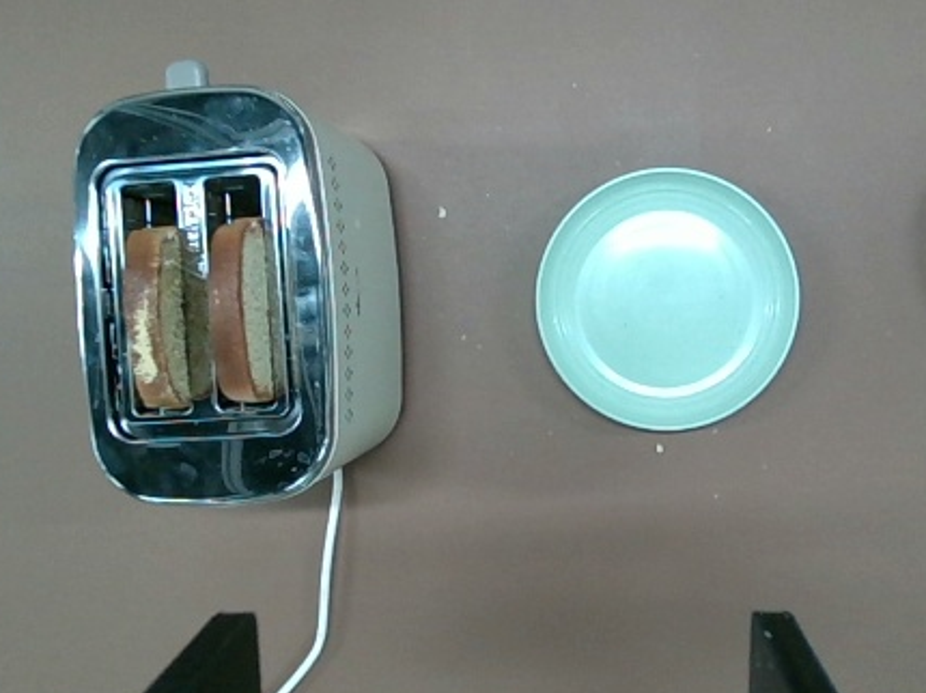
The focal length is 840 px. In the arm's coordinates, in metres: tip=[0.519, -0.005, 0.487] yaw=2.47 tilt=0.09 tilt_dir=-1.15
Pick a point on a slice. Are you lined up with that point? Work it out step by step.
Slice: at (240, 250)
Where the gripper would land: (600, 366)
Offset right in the picture ≈ -0.189 m
Offset up in the picture ≈ 0.086 m
Picture right, in the arm's axes = (cos(yaw), sin(yaw)) = (cos(2.47), sin(2.47)) = (-0.783, 0.622)
Picture up, in the arm's axes = (-sin(yaw), cos(yaw)) = (-0.622, -0.783)
Move = offset right × picture right + offset up × picture up = -0.189 × (-0.783, 0.622) + 0.086 × (-0.622, -0.783) = (0.094, -0.185) m
New position = tip + move = (0.519, -0.005) + (0.094, -0.185) = (0.613, -0.190) m
Length of the move = √(0.094² + (-0.185)²) = 0.208 m
Lined up (within 0.02 m)? 0.208 ≥ 0.02, so no
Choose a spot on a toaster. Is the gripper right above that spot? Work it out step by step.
Toaster: at (192, 156)
Where the gripper would land: (600, 366)
Offset right in the picture ≈ -0.231 m
Offset up in the picture ≈ 0.144 m
Picture right, in the arm's axes = (cos(yaw), sin(yaw)) = (cos(2.47), sin(2.47)) = (-0.783, 0.622)
Picture up, in the arm's axes = (-sin(yaw), cos(yaw)) = (-0.622, -0.783)
Move = offset right × picture right + offset up × picture up = -0.231 × (-0.783, 0.622) + 0.144 × (-0.622, -0.783) = (0.091, -0.256) m
New position = tip + move = (0.519, -0.005) + (0.091, -0.256) = (0.610, -0.261) m
Length of the move = √(0.091² + (-0.256)²) = 0.272 m
Lined up (within 0.02 m)? 0.272 ≥ 0.02, so no
